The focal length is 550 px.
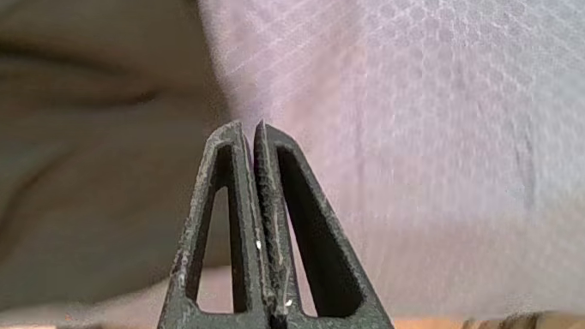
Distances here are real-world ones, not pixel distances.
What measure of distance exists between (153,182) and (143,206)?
11mm

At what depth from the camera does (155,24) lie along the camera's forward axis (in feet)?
0.72

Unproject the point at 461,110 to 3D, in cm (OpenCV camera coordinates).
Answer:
(7.4, -2.4, 26.0)

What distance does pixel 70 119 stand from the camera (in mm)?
219

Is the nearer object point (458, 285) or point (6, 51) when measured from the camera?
point (6, 51)

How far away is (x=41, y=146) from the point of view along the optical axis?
0.707 feet

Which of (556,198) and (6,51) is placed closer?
(6,51)

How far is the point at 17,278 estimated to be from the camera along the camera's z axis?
0.21 metres

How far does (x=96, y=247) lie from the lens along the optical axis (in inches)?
8.70

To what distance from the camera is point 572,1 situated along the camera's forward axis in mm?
251

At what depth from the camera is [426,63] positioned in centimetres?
25.1

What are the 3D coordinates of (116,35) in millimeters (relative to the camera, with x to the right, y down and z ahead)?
(-71, -52, 212)

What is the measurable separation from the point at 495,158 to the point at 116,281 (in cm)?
17.9

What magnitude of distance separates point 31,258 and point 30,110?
0.06m

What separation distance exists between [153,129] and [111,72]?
0.100 ft

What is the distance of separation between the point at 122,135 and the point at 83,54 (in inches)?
1.50

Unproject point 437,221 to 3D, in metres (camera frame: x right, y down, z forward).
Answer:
(0.068, 0.027, 0.280)

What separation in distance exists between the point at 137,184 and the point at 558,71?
19.2 centimetres

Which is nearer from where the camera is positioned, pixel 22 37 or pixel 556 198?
pixel 22 37

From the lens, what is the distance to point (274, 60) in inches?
9.55

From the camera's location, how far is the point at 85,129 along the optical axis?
0.22 m
